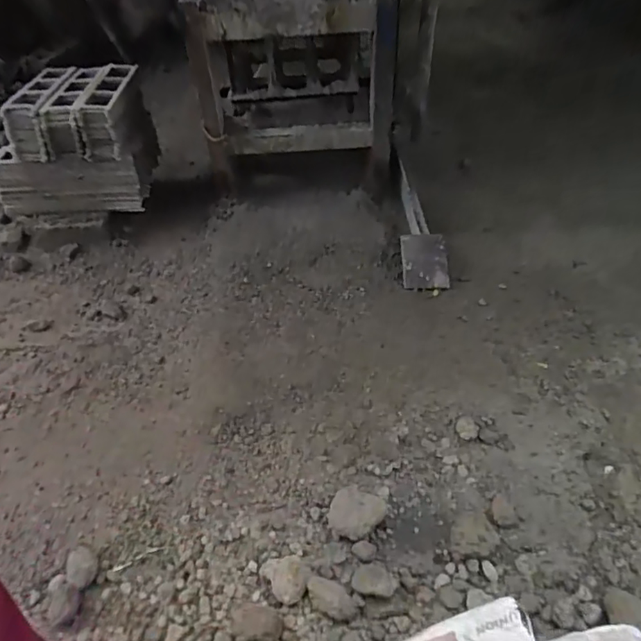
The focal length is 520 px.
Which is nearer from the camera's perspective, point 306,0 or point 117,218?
point 306,0

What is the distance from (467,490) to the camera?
95.4 centimetres

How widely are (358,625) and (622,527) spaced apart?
481 millimetres

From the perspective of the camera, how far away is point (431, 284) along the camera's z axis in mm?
1359

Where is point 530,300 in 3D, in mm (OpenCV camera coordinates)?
(533, -50, 1311)

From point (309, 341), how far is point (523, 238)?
79.3 cm

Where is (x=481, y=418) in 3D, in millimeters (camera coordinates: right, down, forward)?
(330, 201, 1055)

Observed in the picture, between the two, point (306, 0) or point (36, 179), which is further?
point (36, 179)

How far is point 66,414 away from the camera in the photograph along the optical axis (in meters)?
1.144

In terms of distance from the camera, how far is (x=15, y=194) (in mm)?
1520

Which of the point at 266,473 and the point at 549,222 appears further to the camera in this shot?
the point at 549,222

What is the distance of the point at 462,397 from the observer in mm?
1092

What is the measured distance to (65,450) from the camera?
1.082 meters

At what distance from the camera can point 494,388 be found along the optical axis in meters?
1.107

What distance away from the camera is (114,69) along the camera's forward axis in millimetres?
1596

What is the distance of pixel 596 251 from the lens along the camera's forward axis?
152.0cm

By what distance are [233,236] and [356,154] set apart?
0.463m

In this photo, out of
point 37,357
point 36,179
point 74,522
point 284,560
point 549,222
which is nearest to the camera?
point 284,560

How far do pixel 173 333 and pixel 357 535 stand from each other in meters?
0.678

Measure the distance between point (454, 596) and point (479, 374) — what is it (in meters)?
0.471

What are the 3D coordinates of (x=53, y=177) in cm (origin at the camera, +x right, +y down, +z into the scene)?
(-77.5, -41.5, 149.7)

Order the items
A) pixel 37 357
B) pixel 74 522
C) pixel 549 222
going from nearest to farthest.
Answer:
pixel 74 522
pixel 37 357
pixel 549 222

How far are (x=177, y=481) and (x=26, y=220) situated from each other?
1.135 m
